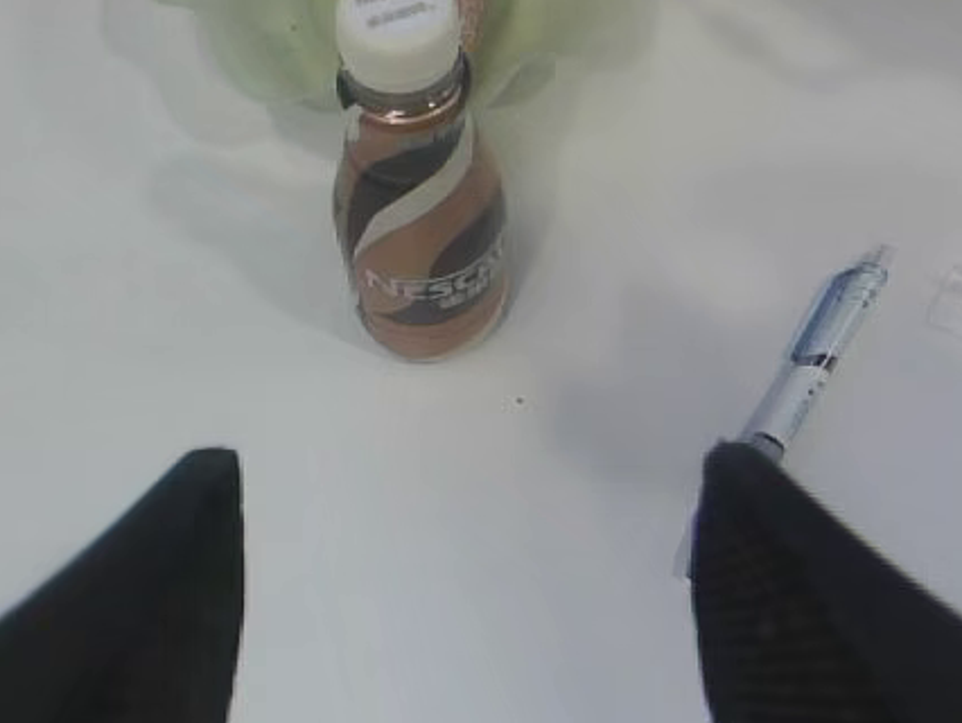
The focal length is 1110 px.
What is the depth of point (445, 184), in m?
0.322
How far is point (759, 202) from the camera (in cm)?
43.7
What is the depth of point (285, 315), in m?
0.420
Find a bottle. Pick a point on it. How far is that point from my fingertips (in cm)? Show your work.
Where the fingertips would meet: pixel (470, 525), depth ≈ 12.0 cm
Bottle: pixel (418, 206), depth ≈ 32.5 cm
Forward = object depth − fingertip depth = 32.5 − 12.0 = 20.5 cm
Right of the fingertips ≈ -1.1 cm
Down from the fingertips ≈ -3.9 cm
Distance = √(forward² + right² + down²) = √(20.5² + (-1.1)² + (-3.9)²) = 20.9 cm
